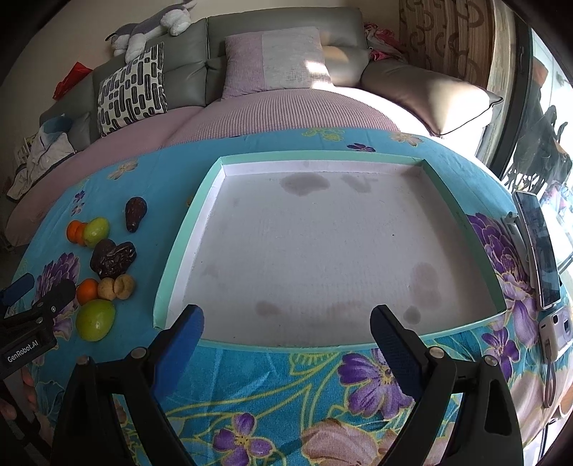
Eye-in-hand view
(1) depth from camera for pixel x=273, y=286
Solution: Approximately 18 cm.
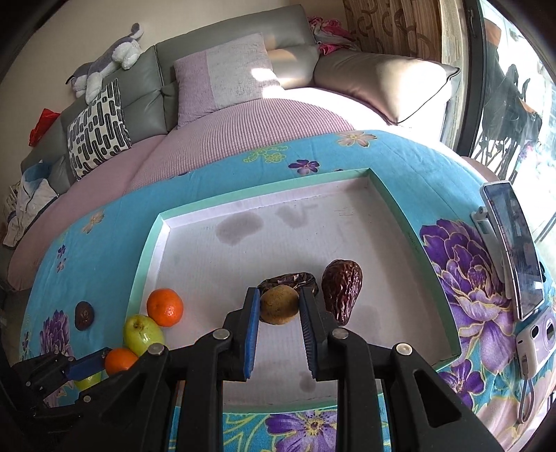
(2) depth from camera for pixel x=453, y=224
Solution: Approximately 19 cm.
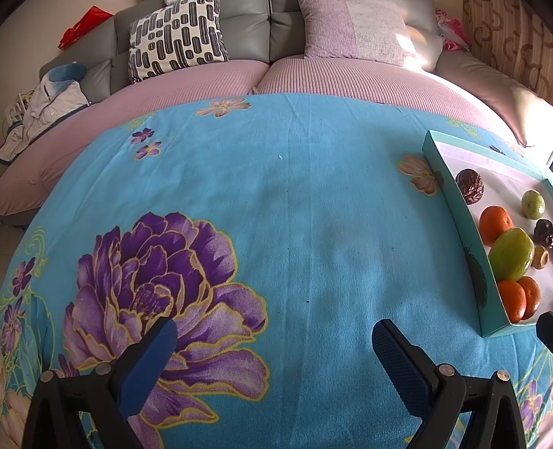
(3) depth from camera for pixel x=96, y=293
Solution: Approximately 14 cm.
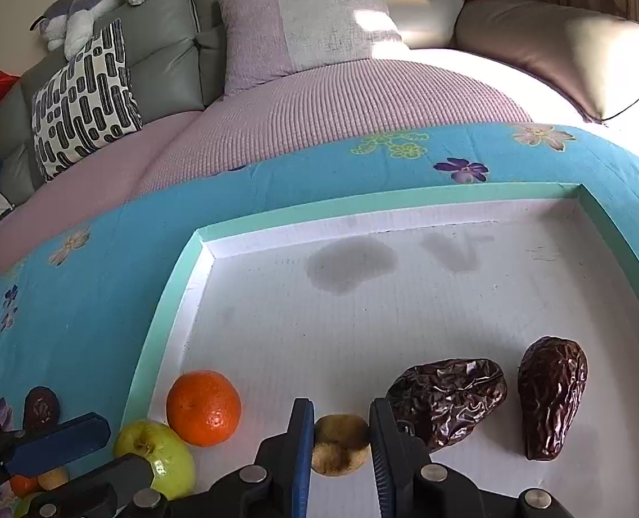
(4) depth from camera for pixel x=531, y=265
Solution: Approximately 19 cm.
